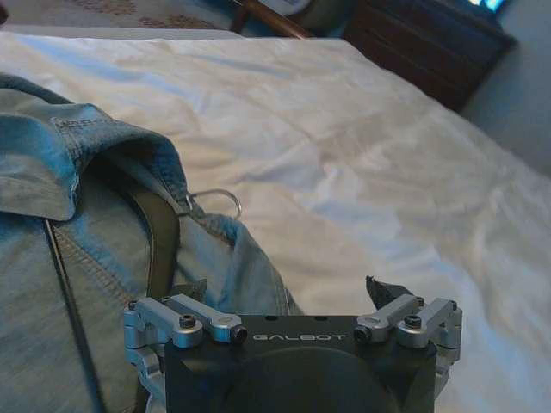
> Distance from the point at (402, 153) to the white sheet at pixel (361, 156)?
157 millimetres
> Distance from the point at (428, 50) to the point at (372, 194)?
2404 millimetres
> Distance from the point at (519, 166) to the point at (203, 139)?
1155 millimetres
